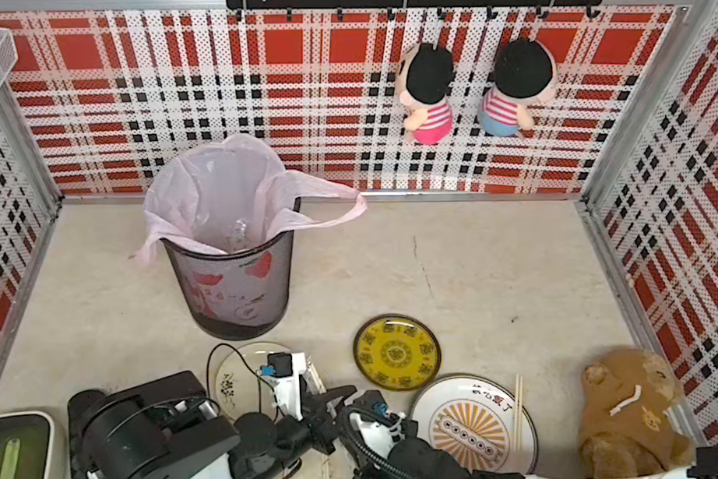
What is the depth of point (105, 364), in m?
0.996
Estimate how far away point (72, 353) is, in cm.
99.9
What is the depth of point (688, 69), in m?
0.985
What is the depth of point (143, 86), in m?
1.077
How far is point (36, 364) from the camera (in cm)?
99.2
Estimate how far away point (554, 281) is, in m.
1.094
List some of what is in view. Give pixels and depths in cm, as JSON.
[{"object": "pink plastic bin liner", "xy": [236, 194], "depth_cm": 98.7}, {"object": "doll with pink shirt", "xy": [427, 73], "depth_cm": 96.2}, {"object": "black mesh trash bin", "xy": [233, 295], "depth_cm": 89.1}, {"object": "doll with striped blue shirt", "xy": [525, 75], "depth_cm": 93.9}]
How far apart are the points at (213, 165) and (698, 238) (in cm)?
82.2
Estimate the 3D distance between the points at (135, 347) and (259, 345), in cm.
21.6
